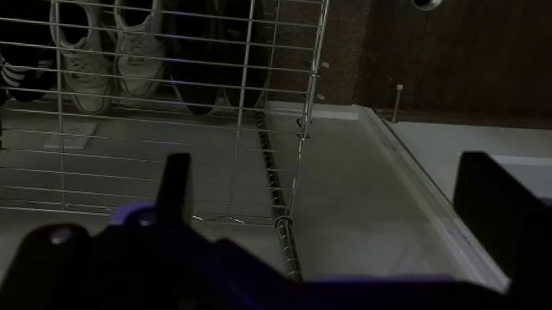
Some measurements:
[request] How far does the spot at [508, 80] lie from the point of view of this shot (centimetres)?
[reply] 136.0
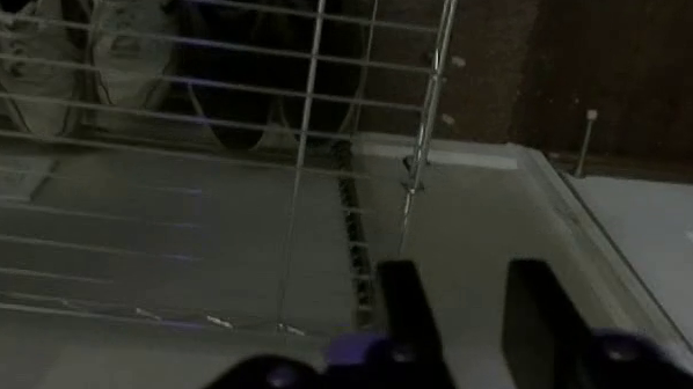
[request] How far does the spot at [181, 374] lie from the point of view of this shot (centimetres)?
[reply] 70.3
